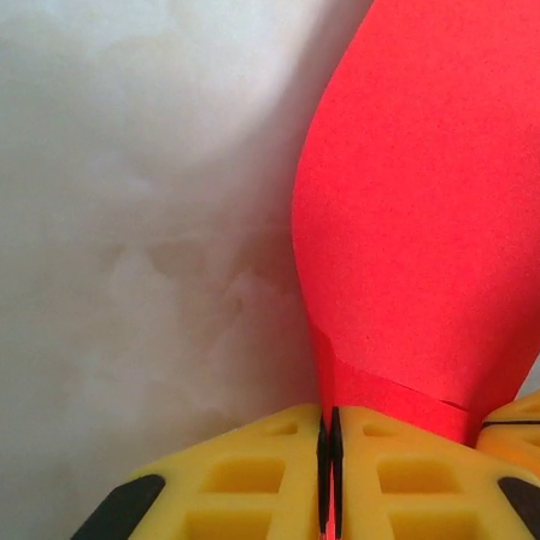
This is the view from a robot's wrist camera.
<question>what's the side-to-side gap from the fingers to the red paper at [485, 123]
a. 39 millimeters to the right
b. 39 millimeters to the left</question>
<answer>a</answer>
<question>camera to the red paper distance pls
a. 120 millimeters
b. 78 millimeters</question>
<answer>a</answer>
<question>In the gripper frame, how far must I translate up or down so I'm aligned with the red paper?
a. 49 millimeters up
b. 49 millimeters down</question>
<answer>a</answer>
